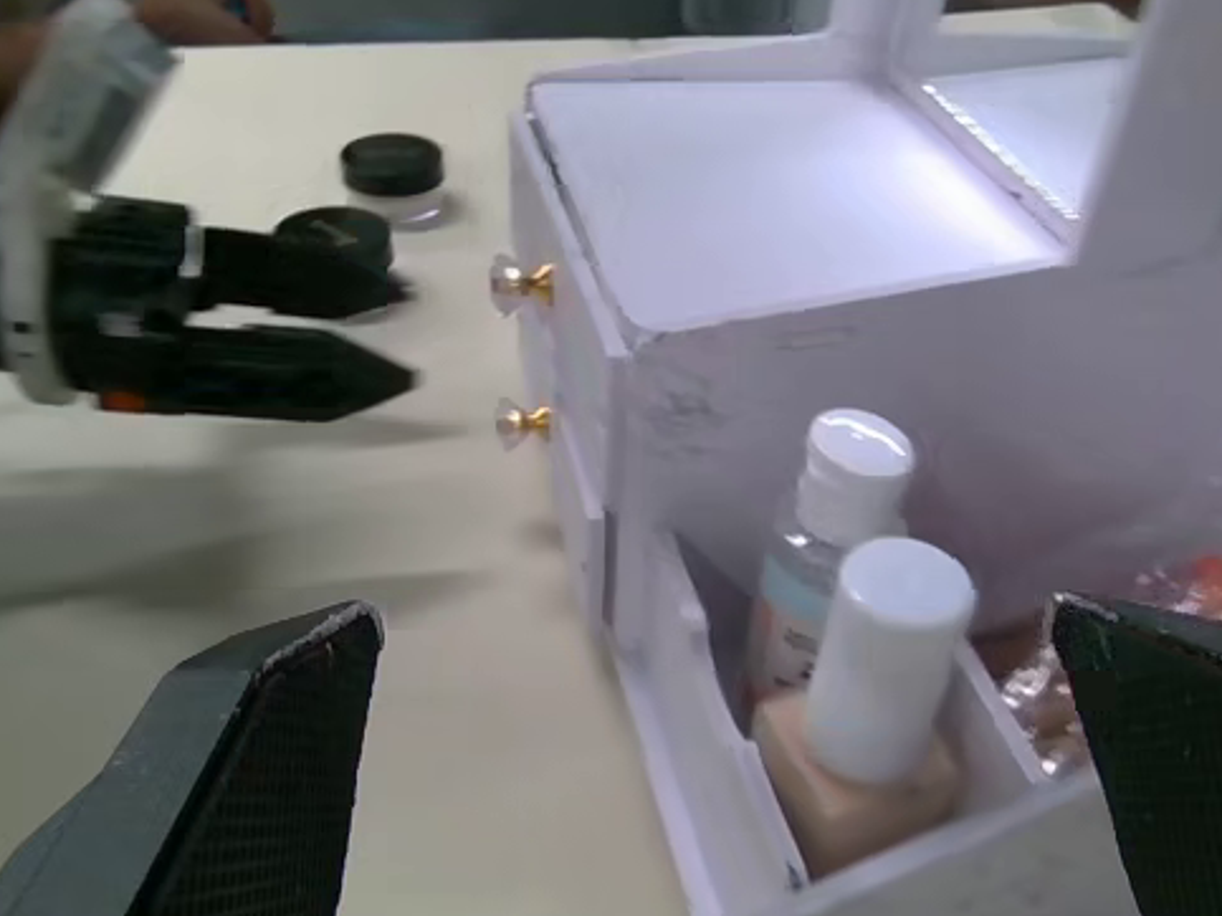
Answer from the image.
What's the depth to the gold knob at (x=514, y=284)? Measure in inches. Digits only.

12.2

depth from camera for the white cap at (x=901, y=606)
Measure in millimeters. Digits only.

173

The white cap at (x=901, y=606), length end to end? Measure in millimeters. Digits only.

47

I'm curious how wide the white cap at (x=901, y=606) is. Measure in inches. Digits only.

0.9

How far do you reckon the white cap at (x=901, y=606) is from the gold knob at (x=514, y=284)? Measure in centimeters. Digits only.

18.4

